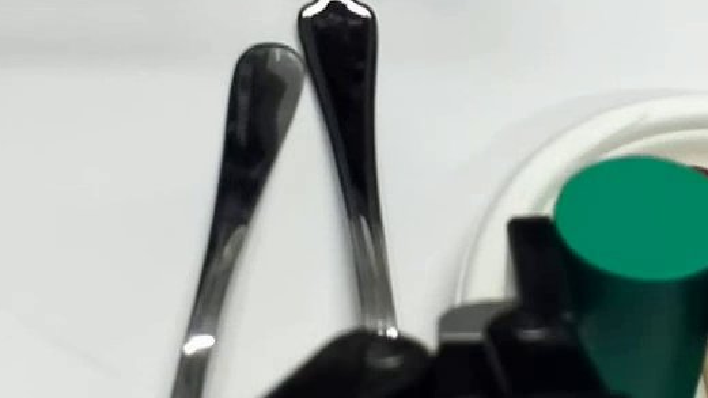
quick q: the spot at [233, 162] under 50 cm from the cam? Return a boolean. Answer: true
